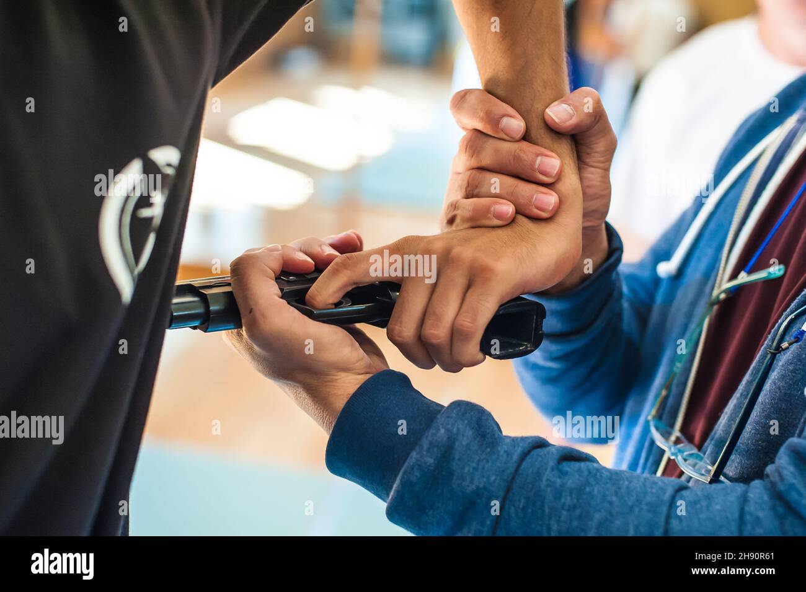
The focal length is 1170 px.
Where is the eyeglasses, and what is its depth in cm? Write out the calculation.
Location: (674, 436)
Edge pixels: (682, 470), (741, 273)
Apparent span = sqrt((741 - 682)^2 + (470 - 273)^2) = 206 px
Real span ≈ 13.5 cm
Depth = focal length * real span / apparent span = 1170 * 13.5 / 206 = 76.7 cm
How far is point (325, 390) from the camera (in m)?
0.691
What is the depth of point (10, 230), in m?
0.540
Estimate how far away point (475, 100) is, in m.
0.806
